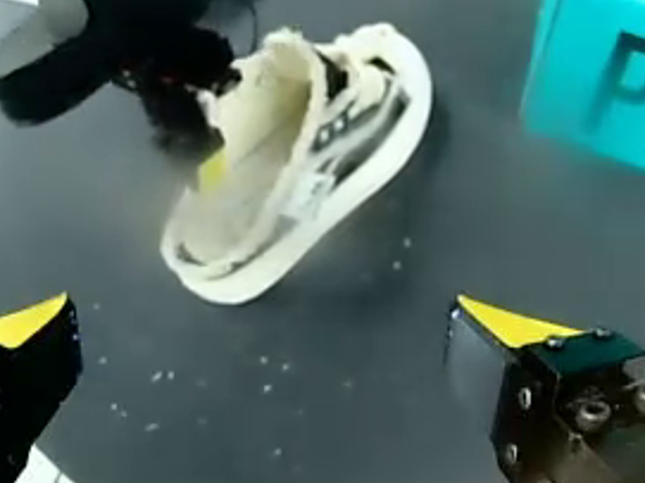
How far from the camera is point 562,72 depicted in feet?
1.079

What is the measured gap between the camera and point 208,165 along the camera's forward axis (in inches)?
11.42

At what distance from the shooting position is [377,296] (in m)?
0.345

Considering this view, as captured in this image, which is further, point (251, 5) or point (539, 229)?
point (251, 5)

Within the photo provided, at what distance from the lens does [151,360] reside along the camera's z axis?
333 mm

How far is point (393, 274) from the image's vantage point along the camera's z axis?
35.2cm

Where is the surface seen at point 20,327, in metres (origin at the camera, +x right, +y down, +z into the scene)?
(-0.060, 0.020, 0.088)

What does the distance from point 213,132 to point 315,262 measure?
0.127 m

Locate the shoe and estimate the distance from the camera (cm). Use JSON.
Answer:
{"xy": [336, 165], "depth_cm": 33.3}

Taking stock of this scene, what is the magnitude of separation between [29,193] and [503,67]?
1.505 feet

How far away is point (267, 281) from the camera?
331 mm

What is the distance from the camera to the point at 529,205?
367 mm

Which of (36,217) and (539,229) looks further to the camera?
(36,217)

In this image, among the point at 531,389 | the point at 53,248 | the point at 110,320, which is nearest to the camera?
the point at 531,389

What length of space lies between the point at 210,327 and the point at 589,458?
0.305 meters

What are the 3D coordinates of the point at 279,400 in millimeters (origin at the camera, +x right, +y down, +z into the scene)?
(-25, 105, 317)

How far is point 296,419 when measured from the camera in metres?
0.311

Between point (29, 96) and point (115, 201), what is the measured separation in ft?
0.721

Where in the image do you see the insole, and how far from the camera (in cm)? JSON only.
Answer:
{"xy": [260, 98], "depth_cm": 30.7}
